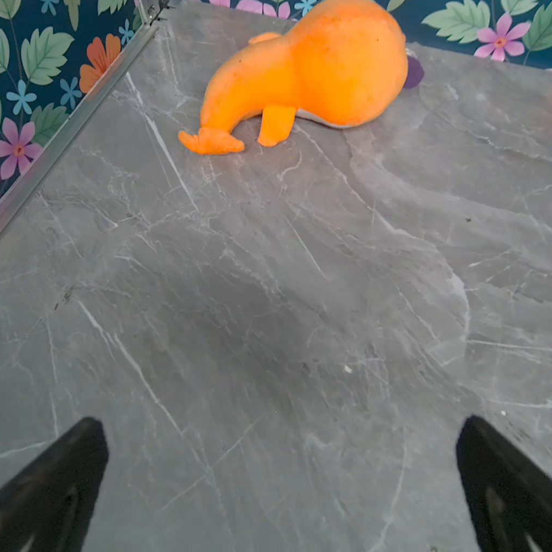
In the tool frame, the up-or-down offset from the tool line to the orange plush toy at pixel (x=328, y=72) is 5.8 cm up.
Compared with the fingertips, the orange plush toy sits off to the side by 3.6 cm to the right.
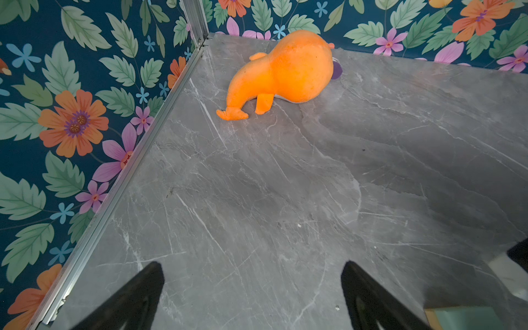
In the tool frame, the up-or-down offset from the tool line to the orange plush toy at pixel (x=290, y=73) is 7.7 cm up.
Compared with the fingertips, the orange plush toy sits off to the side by 5.9 cm to the right.
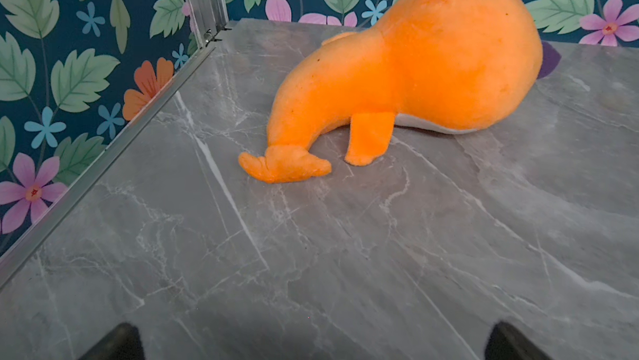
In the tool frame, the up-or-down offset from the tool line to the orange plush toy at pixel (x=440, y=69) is 2.2 cm up.
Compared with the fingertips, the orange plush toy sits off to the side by 7.7 cm to the right.
